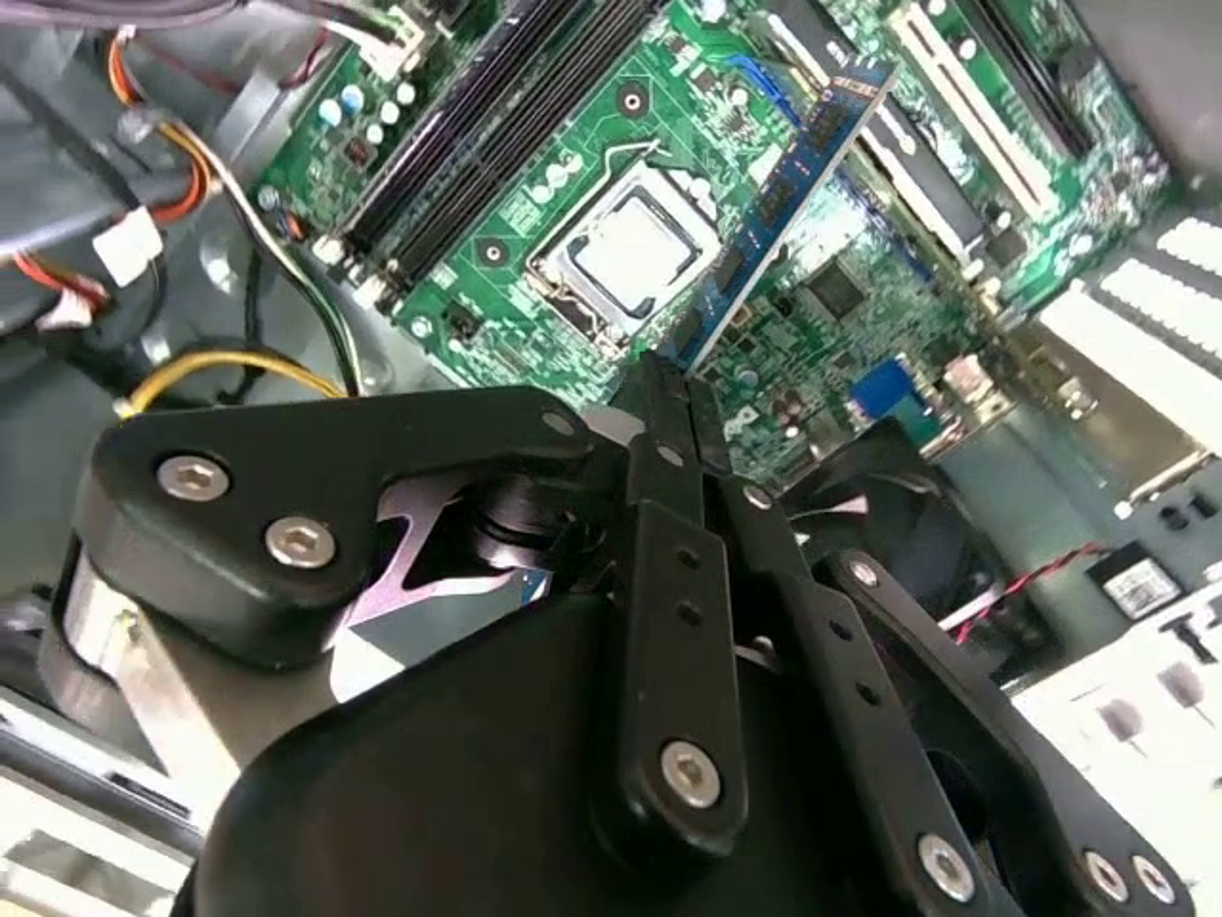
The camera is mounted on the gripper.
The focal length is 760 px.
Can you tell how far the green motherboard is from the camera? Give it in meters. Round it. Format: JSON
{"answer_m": 0.26}
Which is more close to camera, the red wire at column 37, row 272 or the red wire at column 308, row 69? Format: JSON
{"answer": "red wire at column 37, row 272"}
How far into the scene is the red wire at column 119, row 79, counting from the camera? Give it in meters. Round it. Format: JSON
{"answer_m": 0.24}
